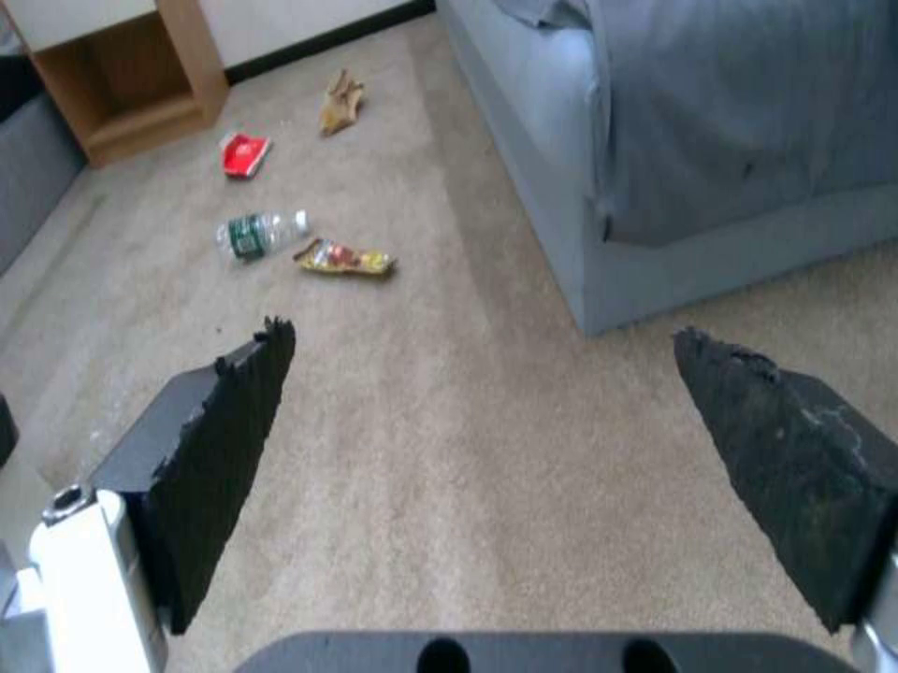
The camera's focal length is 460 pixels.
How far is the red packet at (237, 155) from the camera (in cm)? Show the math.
Physical size: about 10.4 cm
Endpoints: (221, 152), (262, 160)
Apparent size = sqrt((262 - 221)^2 + (160 - 152)^2) = 42 px
Distance from the camera = focal length * physical size / apparent size = 460 * 10.4 / 42 = 113.9 cm
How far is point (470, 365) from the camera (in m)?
0.625
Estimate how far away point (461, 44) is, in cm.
103.9
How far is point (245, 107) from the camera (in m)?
1.511
